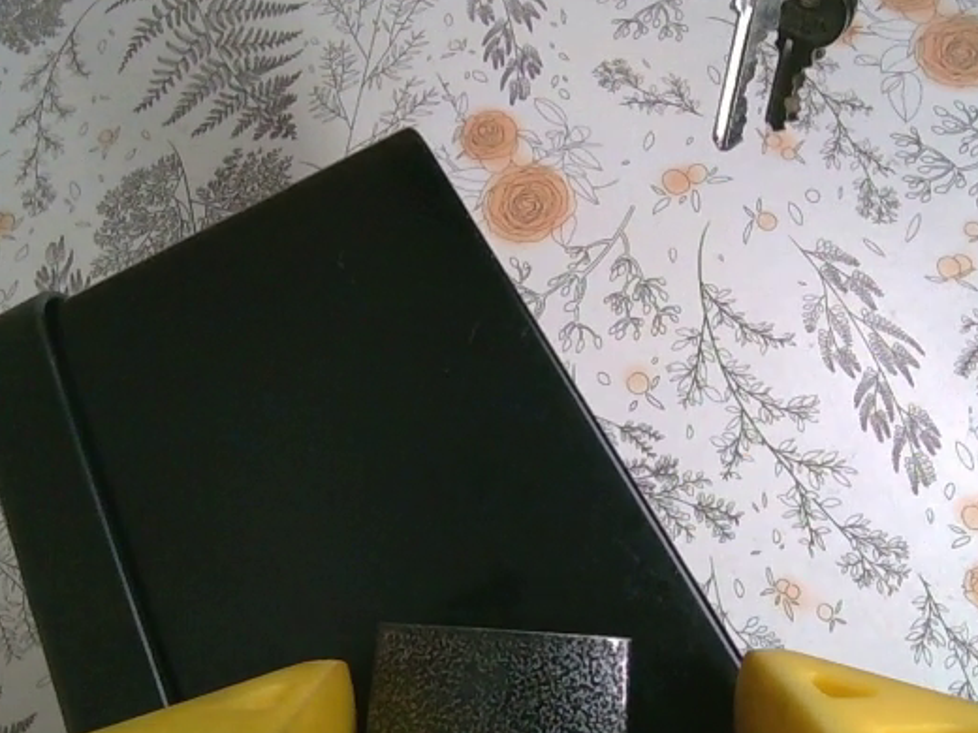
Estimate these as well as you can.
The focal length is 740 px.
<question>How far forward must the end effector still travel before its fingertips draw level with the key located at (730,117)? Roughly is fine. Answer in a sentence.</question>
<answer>Moving straight along its axis, the tool tip reaches the level of the key located at (730,117) after 2 in.</answer>
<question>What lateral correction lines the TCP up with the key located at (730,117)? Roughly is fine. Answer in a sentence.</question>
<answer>The horizontal offset in the image from the tool tip to the key located at (730,117) is 1 in to the right.</answer>
